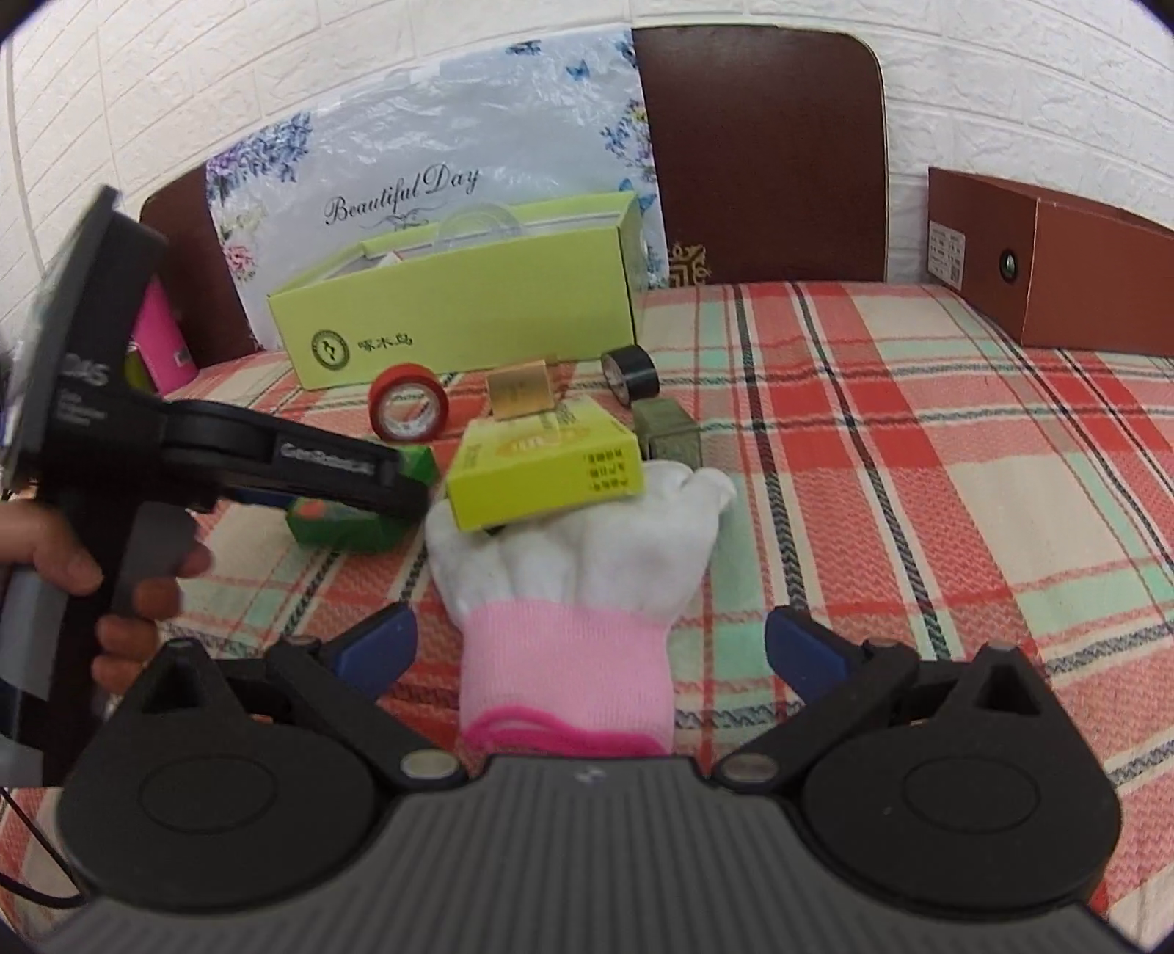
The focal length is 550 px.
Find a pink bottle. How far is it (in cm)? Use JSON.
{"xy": [156, 336], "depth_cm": 51.4}
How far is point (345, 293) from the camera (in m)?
0.349
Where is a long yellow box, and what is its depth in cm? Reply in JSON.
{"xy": [560, 459], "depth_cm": 18.1}
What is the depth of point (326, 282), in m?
0.345
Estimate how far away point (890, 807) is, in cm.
4.4
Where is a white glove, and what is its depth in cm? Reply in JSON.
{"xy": [564, 607], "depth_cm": 17.2}
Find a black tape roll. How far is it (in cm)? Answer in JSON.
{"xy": [629, 372], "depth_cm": 29.6}
